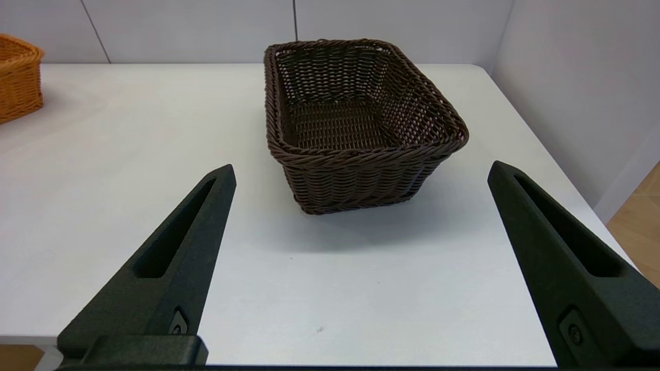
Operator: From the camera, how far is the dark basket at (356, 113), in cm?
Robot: It's about 51.2 centimeters away.
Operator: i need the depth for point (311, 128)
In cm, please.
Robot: Depth: 48.6 centimeters.
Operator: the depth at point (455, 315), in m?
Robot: Maybe 0.272 meters.
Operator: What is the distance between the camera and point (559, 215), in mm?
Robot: That's 92 millimeters.
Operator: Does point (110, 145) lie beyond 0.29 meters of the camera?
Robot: yep
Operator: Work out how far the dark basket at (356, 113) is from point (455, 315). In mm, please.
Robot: Around 331 millimeters.
